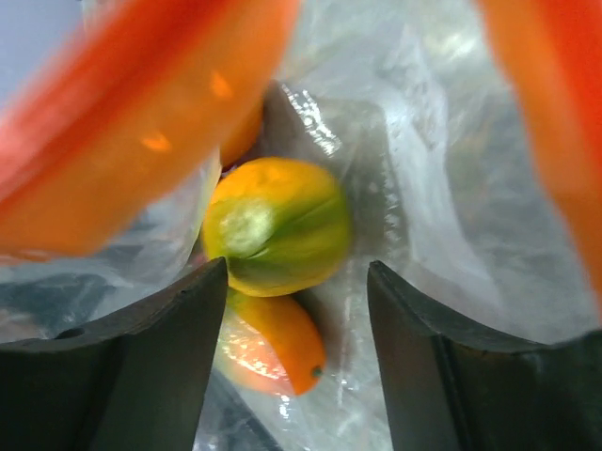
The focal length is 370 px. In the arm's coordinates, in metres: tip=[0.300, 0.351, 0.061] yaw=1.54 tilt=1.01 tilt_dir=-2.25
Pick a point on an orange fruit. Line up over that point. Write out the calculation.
Orange fruit: pixel (245, 133)
Going straight down, the gripper lands at: (302, 266)
Gap right in the picture ~ -0.083 m
Gap up in the picture ~ 0.045 m
Picture right, in the arm's axes = (cos(yaw), sin(yaw)) = (cos(1.54), sin(1.54)) = (0.031, 1.000)
Picture up, in the arm's axes = (-sin(yaw), cos(yaw)) = (-1.000, 0.031)
Move = gap right * picture right + gap up * picture up = -0.083 * (0.031, 1.000) + 0.045 * (-1.000, 0.031) = (-0.048, -0.082) m
Target = tip + move = (0.300, 0.351) + (-0.048, -0.082) = (0.252, 0.269) m
Distance to move = sqrt((-0.048)**2 + (-0.082)**2) = 0.095 m
Already lined up (within 0.02 m)? 0.095 >= 0.02, so no
